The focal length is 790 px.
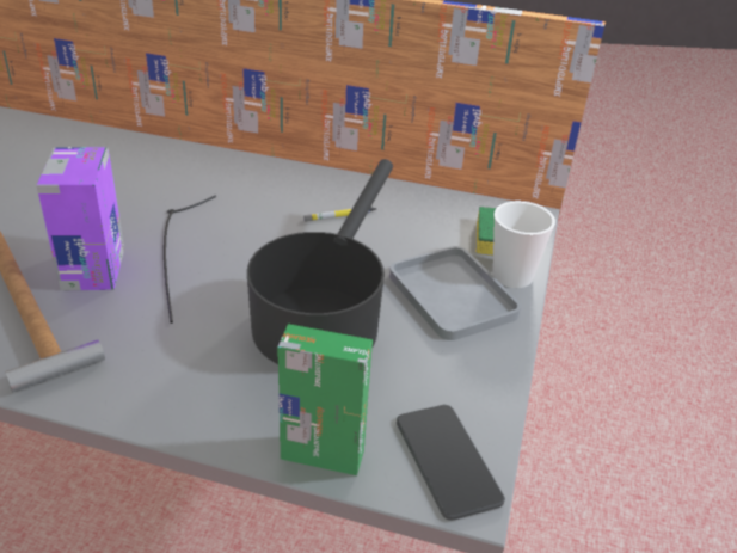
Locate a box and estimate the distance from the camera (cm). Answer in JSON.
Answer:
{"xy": [323, 398], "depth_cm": 79.0}

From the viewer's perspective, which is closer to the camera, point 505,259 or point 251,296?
point 251,296

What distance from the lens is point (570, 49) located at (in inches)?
53.87

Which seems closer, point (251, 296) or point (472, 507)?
point (472, 507)

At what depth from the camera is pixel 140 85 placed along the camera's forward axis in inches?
64.73

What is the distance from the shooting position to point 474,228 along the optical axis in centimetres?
124.0

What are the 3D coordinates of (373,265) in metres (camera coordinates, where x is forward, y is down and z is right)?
(1.020, -0.014, 0.006)

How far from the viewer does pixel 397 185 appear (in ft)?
4.37

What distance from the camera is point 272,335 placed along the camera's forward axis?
95.1 cm

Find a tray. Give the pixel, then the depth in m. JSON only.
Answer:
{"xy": [454, 293], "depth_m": 1.105}

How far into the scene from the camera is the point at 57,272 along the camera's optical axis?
104.8cm

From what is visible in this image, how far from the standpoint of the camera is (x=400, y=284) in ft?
3.61

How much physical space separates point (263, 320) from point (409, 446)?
22.8cm

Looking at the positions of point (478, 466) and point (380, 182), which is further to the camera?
point (380, 182)

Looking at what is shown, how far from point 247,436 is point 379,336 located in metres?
0.23

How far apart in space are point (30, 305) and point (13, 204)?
296mm

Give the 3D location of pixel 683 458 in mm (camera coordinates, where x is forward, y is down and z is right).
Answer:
(2126, 479, 831)

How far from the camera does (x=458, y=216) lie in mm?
1265

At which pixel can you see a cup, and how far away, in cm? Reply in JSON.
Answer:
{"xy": [520, 246], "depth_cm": 107.2}

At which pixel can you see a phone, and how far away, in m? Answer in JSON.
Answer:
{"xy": [449, 462], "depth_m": 0.862}

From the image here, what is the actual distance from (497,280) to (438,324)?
0.490ft
